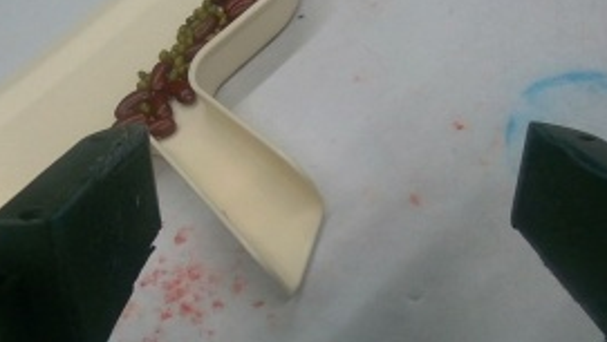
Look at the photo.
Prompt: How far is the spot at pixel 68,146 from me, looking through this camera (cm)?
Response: 20.1

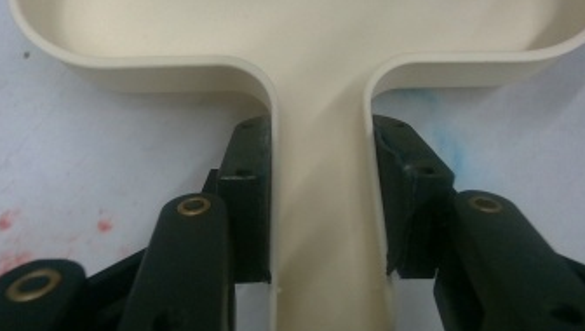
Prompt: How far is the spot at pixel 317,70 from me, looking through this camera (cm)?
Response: 11.5

